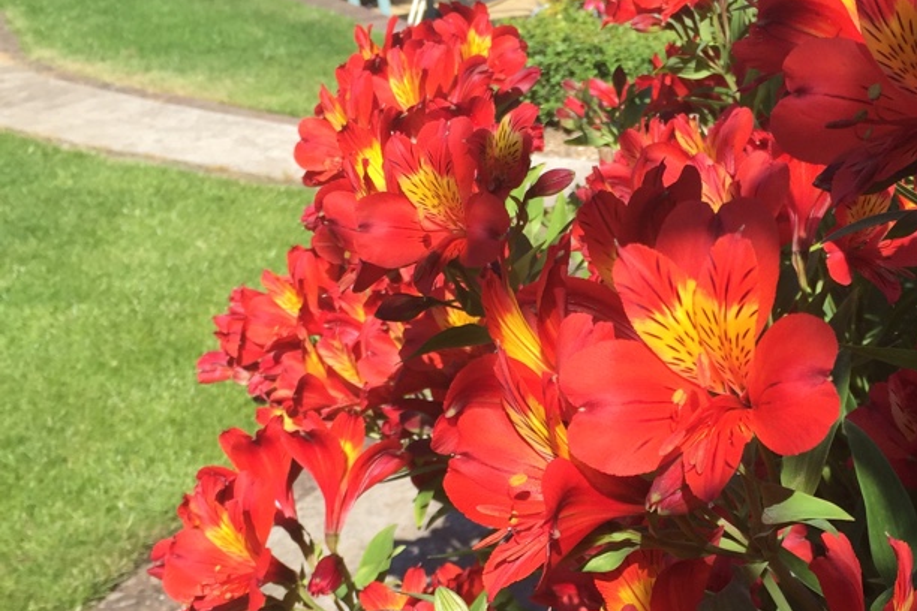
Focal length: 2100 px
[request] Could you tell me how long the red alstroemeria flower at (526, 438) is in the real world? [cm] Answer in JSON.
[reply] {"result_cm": 7.8}
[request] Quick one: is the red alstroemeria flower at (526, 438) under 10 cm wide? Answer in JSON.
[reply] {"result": true}
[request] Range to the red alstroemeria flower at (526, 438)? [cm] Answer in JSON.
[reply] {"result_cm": 53.8}
